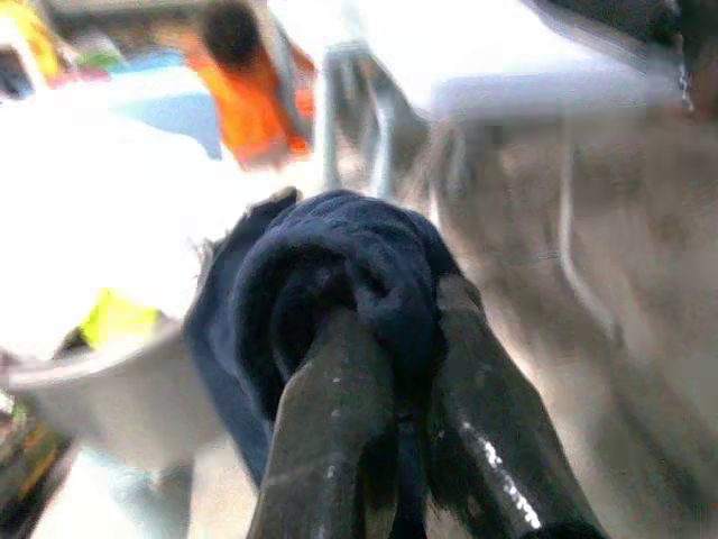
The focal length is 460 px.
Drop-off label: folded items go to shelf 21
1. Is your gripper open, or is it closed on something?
Closed on a dark cloth.
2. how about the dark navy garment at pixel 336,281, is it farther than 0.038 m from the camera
Yes
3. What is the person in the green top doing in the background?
The person in the background is wearing orange, not green.
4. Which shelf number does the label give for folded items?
The label says folded items go to shelf 21.
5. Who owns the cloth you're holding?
Can't tell from the photo.
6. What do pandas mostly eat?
Bamboo.
